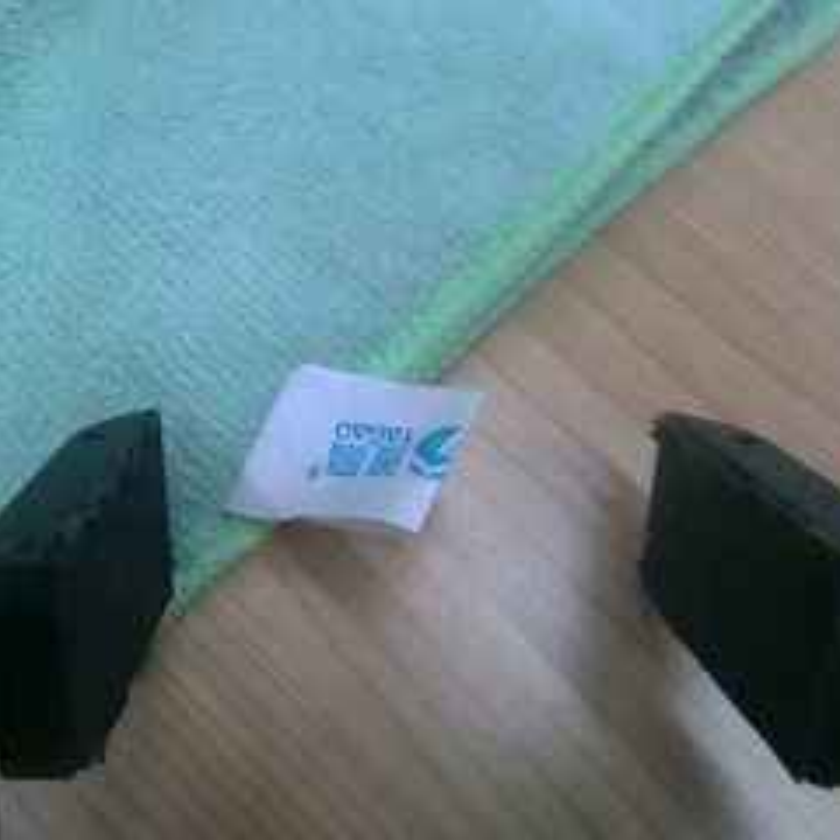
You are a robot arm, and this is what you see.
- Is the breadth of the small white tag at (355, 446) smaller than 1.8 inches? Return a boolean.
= True
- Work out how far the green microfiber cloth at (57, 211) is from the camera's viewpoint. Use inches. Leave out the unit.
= 5.0
